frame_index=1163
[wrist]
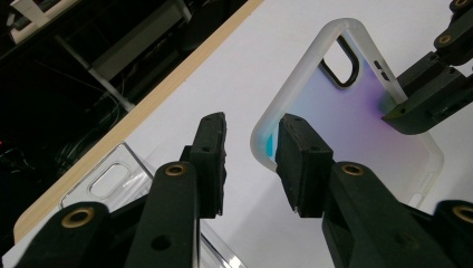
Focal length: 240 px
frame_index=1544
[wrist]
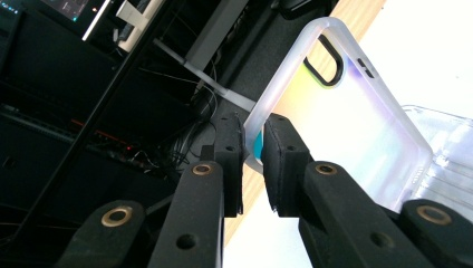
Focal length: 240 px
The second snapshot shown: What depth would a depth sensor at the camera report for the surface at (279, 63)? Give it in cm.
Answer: 143.5 centimetres.
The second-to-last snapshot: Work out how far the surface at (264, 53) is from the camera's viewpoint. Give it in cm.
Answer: The surface at (264, 53) sits about 41.3 centimetres away.
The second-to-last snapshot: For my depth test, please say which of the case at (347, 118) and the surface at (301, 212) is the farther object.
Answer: The case at (347, 118) is more distant.
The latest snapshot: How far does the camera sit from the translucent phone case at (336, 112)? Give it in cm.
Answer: Roughly 15.0 centimetres.
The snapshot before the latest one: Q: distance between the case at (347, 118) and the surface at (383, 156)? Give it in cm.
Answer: roughly 4.9 centimetres
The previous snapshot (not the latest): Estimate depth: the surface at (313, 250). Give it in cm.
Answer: Depth: 21.2 centimetres.
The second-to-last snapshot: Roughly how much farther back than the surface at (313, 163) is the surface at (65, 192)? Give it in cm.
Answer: Something like 35.2 centimetres.
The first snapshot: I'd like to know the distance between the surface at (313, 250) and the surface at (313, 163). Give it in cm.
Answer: 16.7 centimetres
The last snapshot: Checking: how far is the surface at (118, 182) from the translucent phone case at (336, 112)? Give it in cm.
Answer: It's about 129.5 centimetres.
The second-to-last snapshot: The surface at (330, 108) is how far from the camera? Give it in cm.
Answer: Estimated at 15.7 centimetres.
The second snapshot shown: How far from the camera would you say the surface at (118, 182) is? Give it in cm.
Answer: The camera is 123.2 centimetres from the surface at (118, 182).
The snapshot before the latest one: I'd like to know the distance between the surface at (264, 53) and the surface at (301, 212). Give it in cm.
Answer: I'd say 36.7 centimetres.
